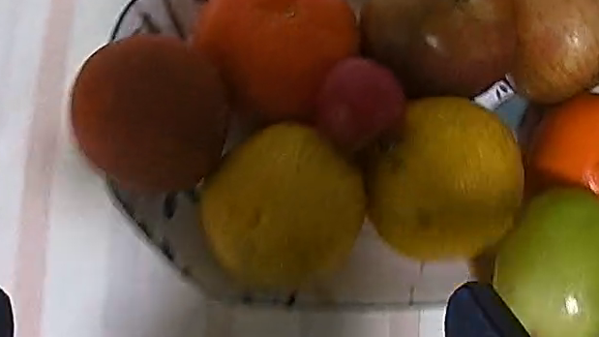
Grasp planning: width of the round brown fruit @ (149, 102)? about 5.2 centimetres
